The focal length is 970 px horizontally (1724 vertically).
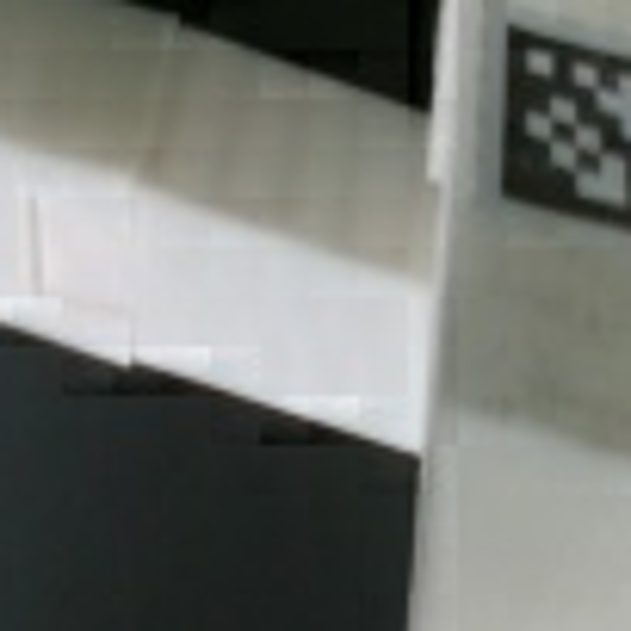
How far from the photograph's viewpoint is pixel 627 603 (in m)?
0.086

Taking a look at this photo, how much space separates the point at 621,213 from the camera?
0.097 meters

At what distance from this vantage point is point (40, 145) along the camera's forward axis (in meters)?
0.162

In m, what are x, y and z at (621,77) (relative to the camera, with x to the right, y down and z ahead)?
(0.035, -0.015, 0.109)

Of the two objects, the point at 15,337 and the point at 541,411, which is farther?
the point at 15,337

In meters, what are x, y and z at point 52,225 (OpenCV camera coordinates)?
(-0.042, -0.008, 0.164)

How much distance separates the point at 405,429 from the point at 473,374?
0.082 metres

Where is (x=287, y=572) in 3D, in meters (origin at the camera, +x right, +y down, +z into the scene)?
(-0.007, 0.034, 0.227)

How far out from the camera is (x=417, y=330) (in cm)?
15.9

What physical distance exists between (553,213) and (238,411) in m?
0.125

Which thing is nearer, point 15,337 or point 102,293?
point 102,293

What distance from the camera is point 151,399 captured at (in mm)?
215

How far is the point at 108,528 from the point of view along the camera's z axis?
230mm

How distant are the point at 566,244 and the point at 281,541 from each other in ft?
0.454

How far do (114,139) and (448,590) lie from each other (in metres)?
0.093

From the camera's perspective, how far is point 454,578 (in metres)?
0.087

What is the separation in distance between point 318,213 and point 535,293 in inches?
2.92

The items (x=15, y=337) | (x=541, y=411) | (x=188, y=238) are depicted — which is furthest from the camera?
(x=15, y=337)

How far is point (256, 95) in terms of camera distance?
0.173 meters

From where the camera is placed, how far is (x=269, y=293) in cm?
16.2

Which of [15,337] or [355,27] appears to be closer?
[355,27]

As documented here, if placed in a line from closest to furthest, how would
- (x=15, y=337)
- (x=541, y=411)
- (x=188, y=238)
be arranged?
(x=541, y=411) < (x=188, y=238) < (x=15, y=337)
